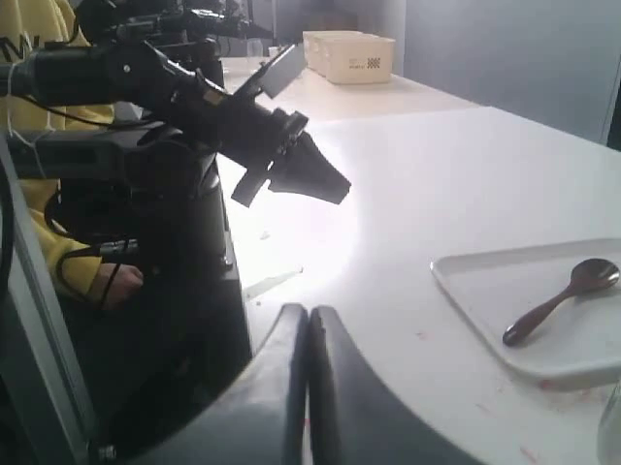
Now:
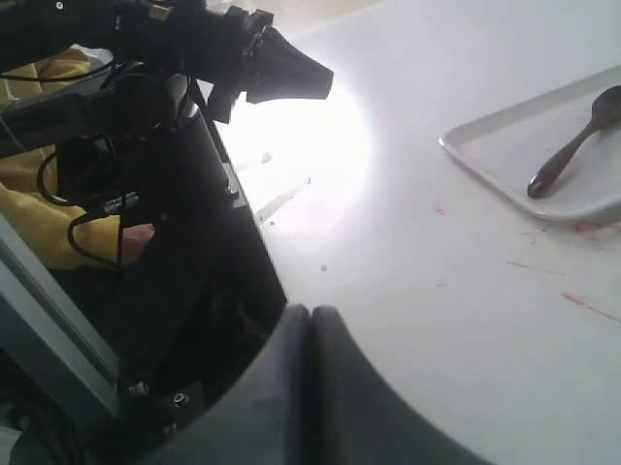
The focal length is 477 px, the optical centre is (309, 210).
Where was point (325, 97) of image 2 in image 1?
[338, 202]
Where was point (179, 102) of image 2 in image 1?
[205, 172]
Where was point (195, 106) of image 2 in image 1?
[217, 178]
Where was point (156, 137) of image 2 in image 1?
[174, 198]
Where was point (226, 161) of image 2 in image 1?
[227, 231]
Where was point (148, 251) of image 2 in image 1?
[132, 302]
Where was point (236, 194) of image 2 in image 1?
[230, 265]
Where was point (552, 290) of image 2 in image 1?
[511, 443]
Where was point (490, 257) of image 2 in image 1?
[459, 394]
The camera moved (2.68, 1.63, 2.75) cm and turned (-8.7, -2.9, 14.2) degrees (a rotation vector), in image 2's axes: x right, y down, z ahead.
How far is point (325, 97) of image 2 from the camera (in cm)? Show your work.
In image 1: (338, 202)
Lens distortion: small
Corrected for the turn = (338, 202) rotated by (8.7, 2.9, -14.2) degrees = (351, 119)
Parallax in x = 351 − 325 = 26 px
Pixels from centre = 351 − 309 = 42 px
Depth = (focal length × move right − pixels from centre × move ahead) ÷ parallax = (477 × 2.68 − 42 × 2.75) ÷ 26 = (1278.36 − 115.5) ÷ 26 = 1162.86 ÷ 26 = 44.7 cm
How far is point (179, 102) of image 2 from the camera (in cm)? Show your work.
In image 1: (205, 172)
Lens distortion: small
Corrected for the turn = (205, 172) rotated by (8.7, 2.9, -14.2) degrees = (213, 123)
Parallax in x = 213 − 179 = 34 px
Pixels from centre = 213 − 309 = -96 px
Depth = (focal length × move right − pixels from centre × move ahead) ÷ parallax = (477 × 2.68 − (-96) × 2.75) ÷ 34 = (1278.36 − (-264)) ÷ 34 = 1542.36 ÷ 34 = 45.4 cm
